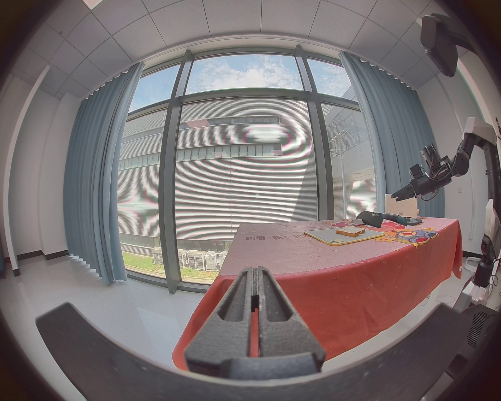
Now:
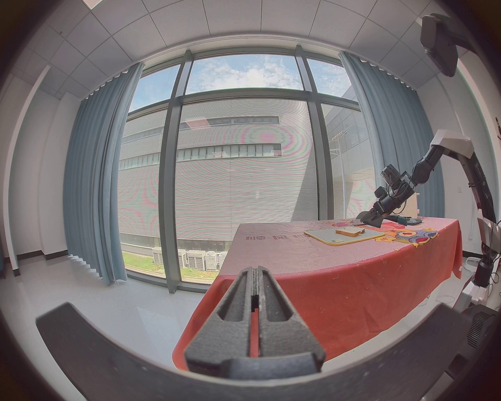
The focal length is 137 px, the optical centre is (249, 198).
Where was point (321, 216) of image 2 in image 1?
[321, 216]
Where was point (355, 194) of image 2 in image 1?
[355, 194]
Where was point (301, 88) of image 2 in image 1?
[301, 88]
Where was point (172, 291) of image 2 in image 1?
[172, 291]
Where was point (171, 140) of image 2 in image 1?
[171, 140]
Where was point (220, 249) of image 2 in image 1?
[220, 249]
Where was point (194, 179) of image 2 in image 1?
[194, 179]
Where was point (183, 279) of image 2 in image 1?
[183, 279]
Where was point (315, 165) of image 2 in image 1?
[315, 165]
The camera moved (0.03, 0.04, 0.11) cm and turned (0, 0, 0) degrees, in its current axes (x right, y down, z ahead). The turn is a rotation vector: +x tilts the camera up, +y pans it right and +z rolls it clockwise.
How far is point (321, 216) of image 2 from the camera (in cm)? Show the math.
Same point in image 1: (321, 216)
Lens distortion: too large to triangulate
Estimated depth: about 112.4 cm
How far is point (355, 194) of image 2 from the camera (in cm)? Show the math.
Same point in image 1: (355, 194)
Lens distortion: too large to triangulate
Estimated depth: about 117.6 cm
